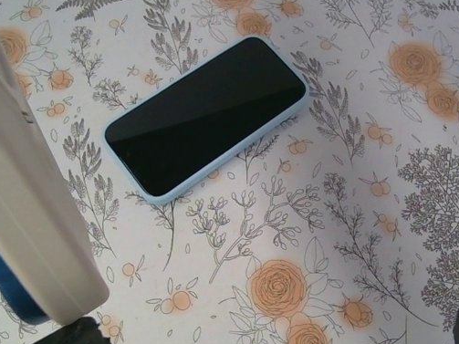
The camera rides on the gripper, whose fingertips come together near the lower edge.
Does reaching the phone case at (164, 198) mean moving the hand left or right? left
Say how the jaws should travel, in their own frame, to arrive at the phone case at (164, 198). left: 8.3 centimeters, then down: 4.6 centimeters, then forward: 17.1 centimeters
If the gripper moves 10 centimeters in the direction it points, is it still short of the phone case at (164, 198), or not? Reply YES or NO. YES
